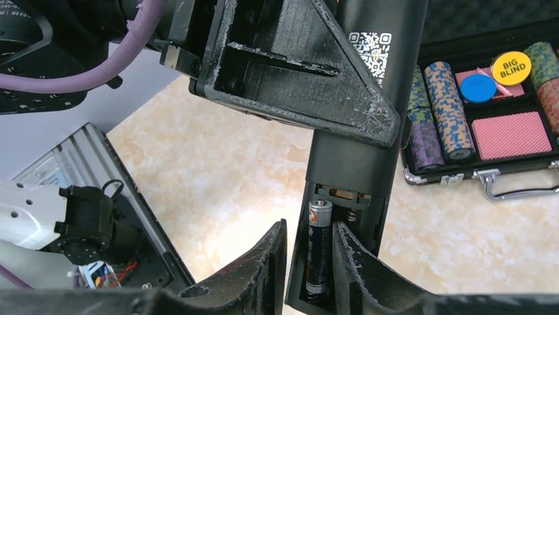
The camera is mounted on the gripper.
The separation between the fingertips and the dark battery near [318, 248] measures 11 mm.
